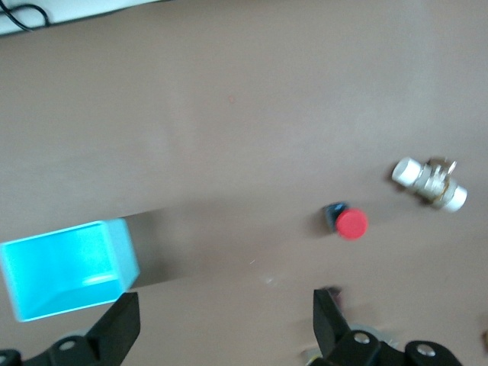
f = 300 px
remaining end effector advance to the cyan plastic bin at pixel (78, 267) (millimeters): 282
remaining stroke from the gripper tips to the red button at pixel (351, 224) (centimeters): 20.1
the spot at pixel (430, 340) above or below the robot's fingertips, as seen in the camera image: below
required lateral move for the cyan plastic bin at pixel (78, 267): left
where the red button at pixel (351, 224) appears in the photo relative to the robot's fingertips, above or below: above
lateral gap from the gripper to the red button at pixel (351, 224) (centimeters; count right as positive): +14.0
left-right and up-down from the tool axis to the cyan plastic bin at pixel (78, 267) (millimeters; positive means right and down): (-249, +88)
